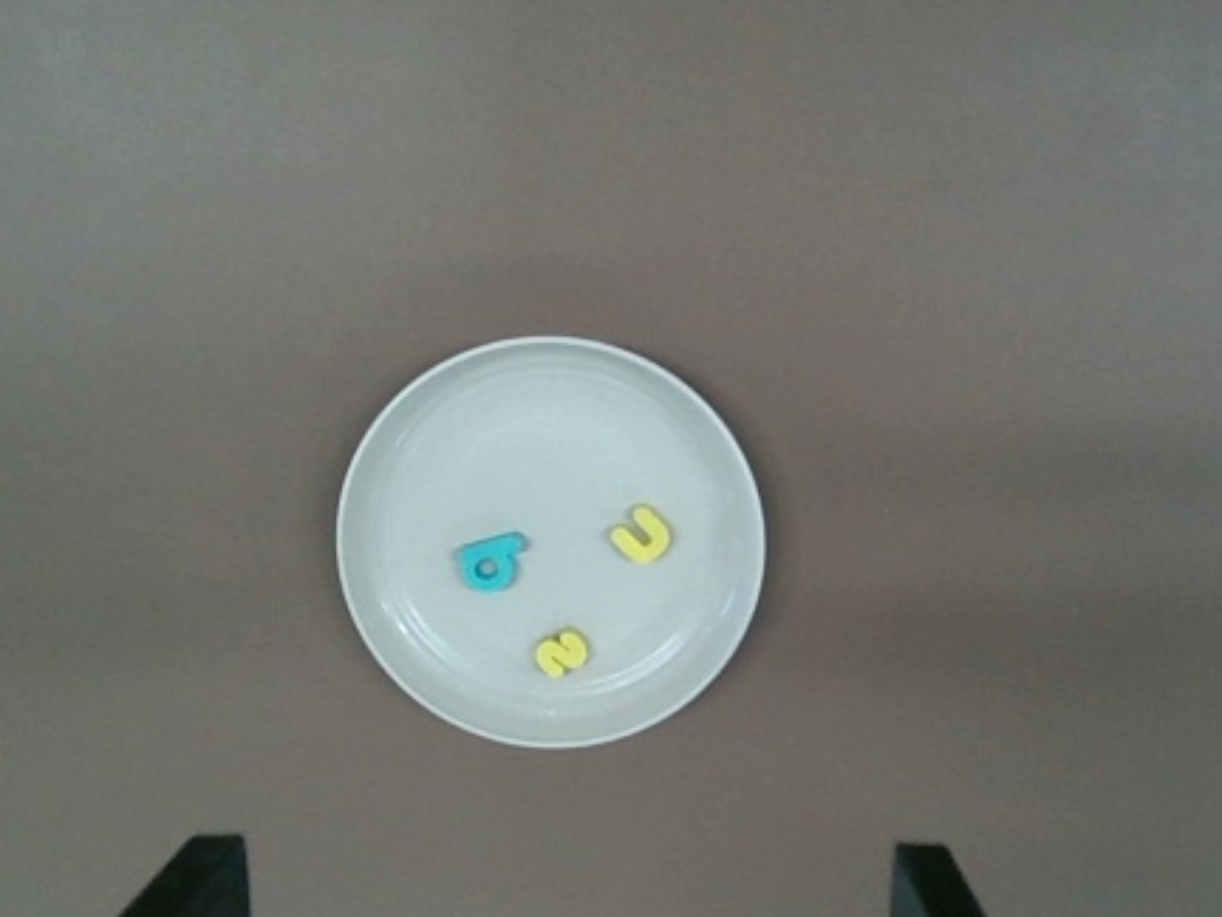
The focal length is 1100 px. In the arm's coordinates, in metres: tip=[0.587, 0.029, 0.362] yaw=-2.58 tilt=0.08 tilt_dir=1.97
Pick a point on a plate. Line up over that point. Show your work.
Plate: pixel (547, 513)
Spot straight below the gripper: (630, 449)
Gap right in the picture ≈ -0.041 m
Gap up in the picture ≈ -0.031 m
Picture right, in the arm's axes = (cos(yaw), sin(yaw)) = (cos(-2.58), sin(-2.58)) = (-0.846, -0.533)
Picture up, in the arm's axes = (-sin(yaw), cos(yaw)) = (0.533, -0.846)
Move = gap right × picture right + gap up × picture up = -0.041 × (-0.846, -0.533) + (-0.031) × (0.533, -0.846) = (0.018, 0.048) m
Goal = tip + move = (0.587, 0.029) + (0.018, 0.048) = (0.605, 0.077) m
Length of the move = √(0.018² + 0.048²) = 0.051 m
Lined up to begin with (within 0.02 m)? 0.051 ≥ 0.02, so no
